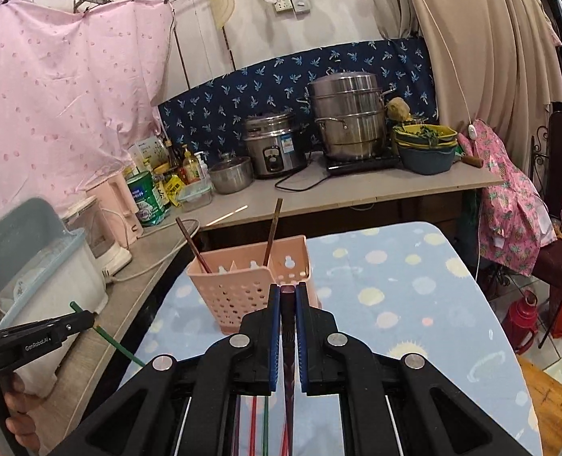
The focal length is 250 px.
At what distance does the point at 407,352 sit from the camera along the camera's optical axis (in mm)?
296

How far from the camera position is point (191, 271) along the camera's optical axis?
38.1 cm

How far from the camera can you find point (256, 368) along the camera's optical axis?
0.214ft

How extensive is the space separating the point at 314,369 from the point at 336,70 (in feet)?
4.088

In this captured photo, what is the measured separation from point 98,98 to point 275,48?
0.901 m

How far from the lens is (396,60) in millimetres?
894

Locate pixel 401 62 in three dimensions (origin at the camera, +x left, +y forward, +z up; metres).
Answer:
(-0.560, 0.878, 0.784)

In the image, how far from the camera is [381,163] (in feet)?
2.767

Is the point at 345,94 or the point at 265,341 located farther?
the point at 345,94

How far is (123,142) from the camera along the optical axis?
38.55 inches

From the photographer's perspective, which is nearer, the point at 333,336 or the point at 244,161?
the point at 333,336

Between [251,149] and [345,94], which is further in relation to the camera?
[251,149]

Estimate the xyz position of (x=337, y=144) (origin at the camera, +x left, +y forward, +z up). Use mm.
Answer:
(-204, 857, 306)

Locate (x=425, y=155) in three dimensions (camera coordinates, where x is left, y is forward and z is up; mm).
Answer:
(-470, 695, 239)

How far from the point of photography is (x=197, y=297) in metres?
0.539

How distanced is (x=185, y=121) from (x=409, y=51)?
1217 mm

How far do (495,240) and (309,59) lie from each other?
3.702 ft

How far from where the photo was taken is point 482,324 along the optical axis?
0.275m

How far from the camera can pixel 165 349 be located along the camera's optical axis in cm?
41.5

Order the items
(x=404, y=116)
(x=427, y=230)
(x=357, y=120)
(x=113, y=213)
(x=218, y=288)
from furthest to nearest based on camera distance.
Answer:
1. (x=404, y=116)
2. (x=357, y=120)
3. (x=113, y=213)
4. (x=427, y=230)
5. (x=218, y=288)

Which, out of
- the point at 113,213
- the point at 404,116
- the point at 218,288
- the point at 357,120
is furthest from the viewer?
the point at 404,116

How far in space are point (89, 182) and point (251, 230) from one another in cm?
67.4

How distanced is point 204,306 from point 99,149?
78.9 cm
